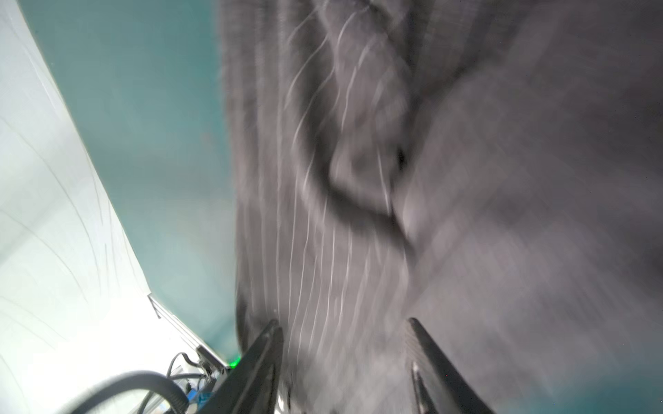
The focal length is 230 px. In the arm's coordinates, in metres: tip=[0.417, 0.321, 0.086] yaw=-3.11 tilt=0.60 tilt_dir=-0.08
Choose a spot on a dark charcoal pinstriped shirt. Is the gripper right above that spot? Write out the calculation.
Dark charcoal pinstriped shirt: at (445, 134)
Where the gripper would land: (393, 248)
Offset right in the picture: about 0.019 m
Offset up in the picture: about 0.067 m
Picture right, in the arm's axes = (cos(yaw), sin(yaw)) = (cos(-3.11), sin(-3.11)) = (-1.000, -0.032)
Picture up, in the arm's axes = (-sin(yaw), cos(yaw)) = (0.032, -1.000)
Move = offset right * picture right + offset up * picture up = 0.019 * (-1.000, -0.032) + 0.067 * (0.032, -1.000) = (-0.017, -0.068) m
Target = tip + move = (0.417, 0.321) + (-0.017, -0.068) = (0.400, 0.253) m
Length of the move = sqrt((-0.017)^2 + (-0.068)^2) = 0.070 m
Lined up (within 0.02 m)? 0.070 >= 0.02, so no
